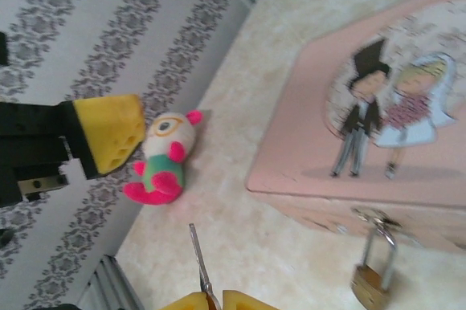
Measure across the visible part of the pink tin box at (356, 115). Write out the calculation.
True span ≈ 18.7 cm
Opposite edges: (356, 22), (356, 234)
Apparent span = 234 − 22 = 212 px
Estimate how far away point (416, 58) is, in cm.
21.5
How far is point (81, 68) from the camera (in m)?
0.643
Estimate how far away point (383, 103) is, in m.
0.220
